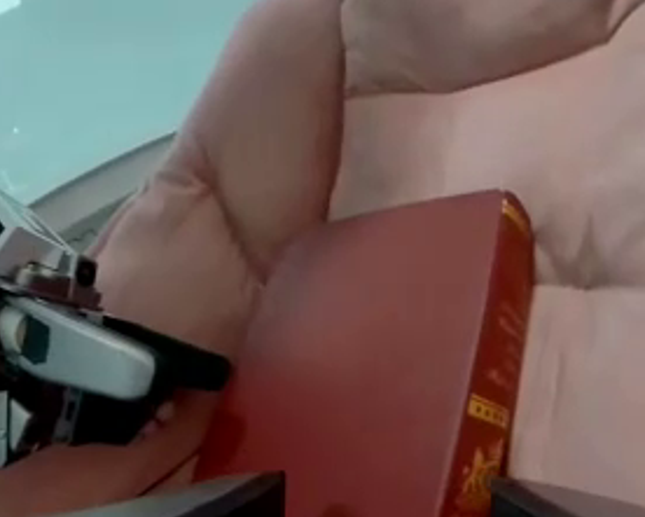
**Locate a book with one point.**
(x=377, y=377)

